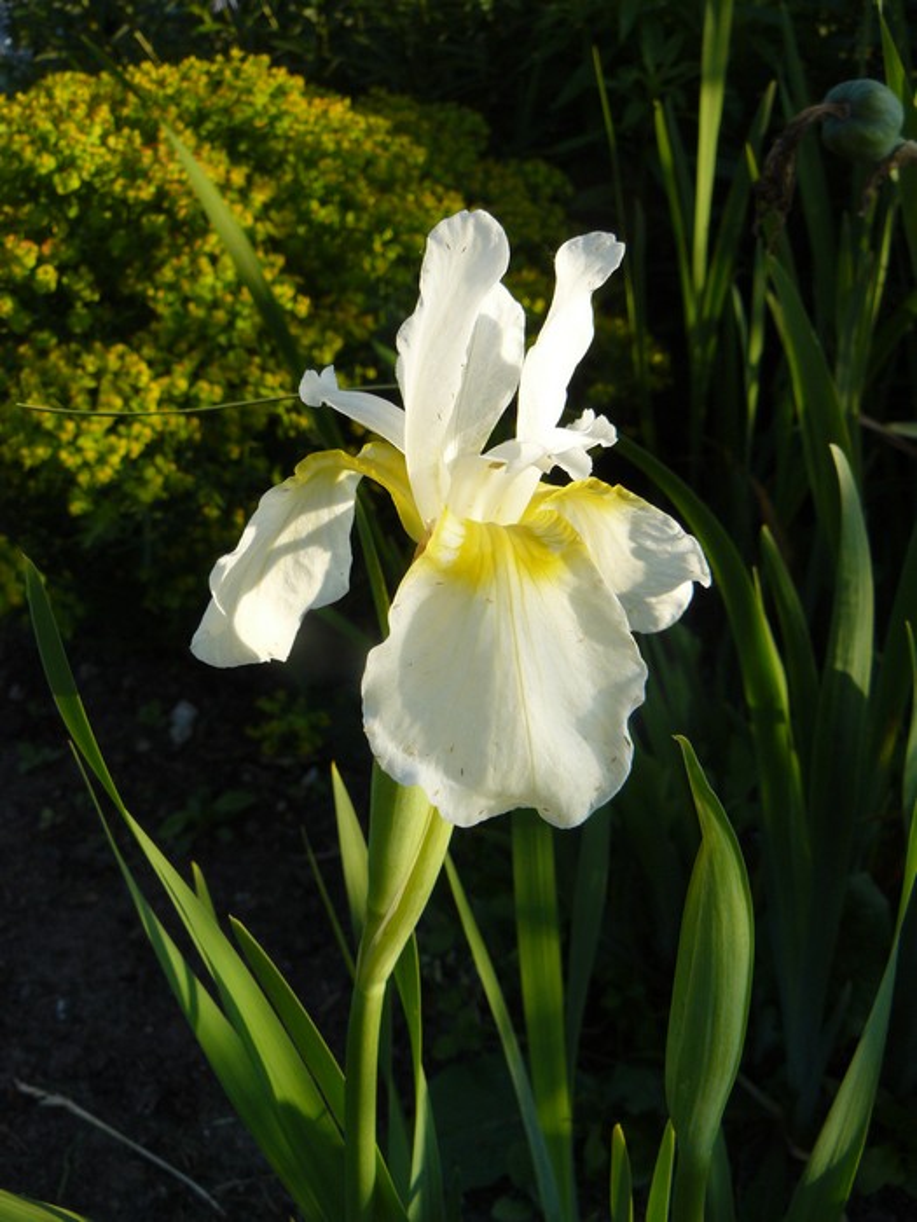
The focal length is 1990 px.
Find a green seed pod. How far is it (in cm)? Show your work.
Location: (863, 121)
Edge pixels: (858, 159), (868, 81)
Apparent size = sqrt((868 - 858)^2 + (159 - 81)^2) = 79 px
Real size: about 1.9 cm
Distance = focal length * real size / apparent size = 1990 * 1.9 / 79 = 47.9 cm
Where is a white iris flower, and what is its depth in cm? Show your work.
Location: (486, 552)
Edge pixels: (460, 217), (491, 814)
Apparent size = sqrt((491 - 460)^2 + (814 - 217)^2) = 598 px
Real size: about 10.5 cm
Distance = focal length * real size / apparent size = 1990 * 10.5 / 598 = 34.9 cm
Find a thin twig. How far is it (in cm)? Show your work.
Location: (116, 1137)
Edge pixels: (14, 1079), (224, 1210)
Apparent size = sqrt((224 - 14)^2 + (1210 - 1079)^2) = 248 px
Real size: about 6.8 cm
Distance = focal length * real size / apparent size = 1990 * 6.8 / 248 = 54.6 cm
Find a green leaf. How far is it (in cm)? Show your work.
Location: (839, 767)
Edge pixels: (807, 1112), (844, 458)
Apparent size = sqrt((844 - 807)^2 + (1112 - 458)^2) = 655 px
Real size: about 16.2 cm
Distance = focal length * real size / apparent size = 1990 * 16.2 / 655 = 49.2 cm
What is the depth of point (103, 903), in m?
0.67
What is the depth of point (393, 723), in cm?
32.3
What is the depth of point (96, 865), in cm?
69.2
